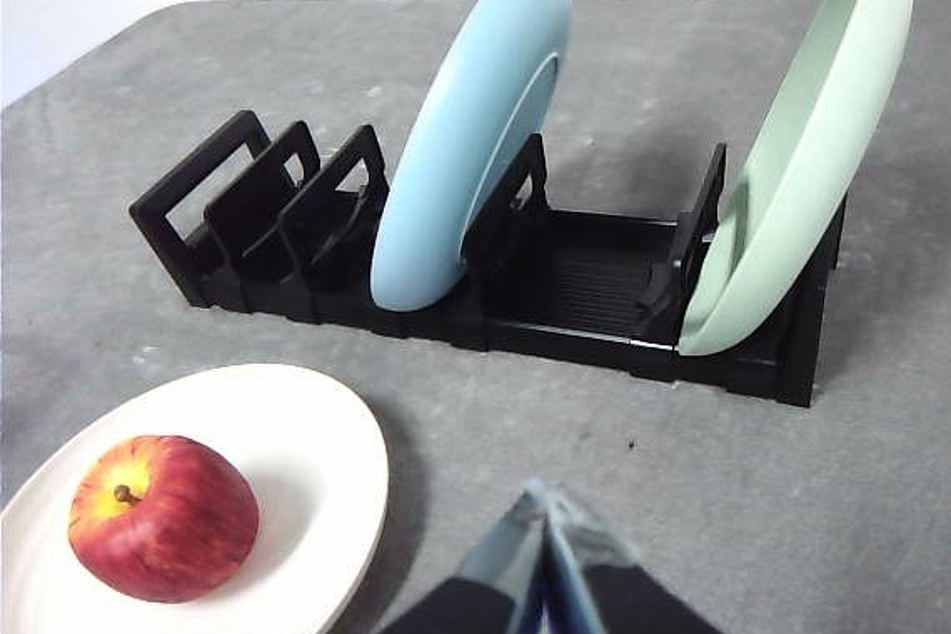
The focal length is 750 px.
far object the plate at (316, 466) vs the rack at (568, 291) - The rack.
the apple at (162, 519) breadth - 7.7 cm.
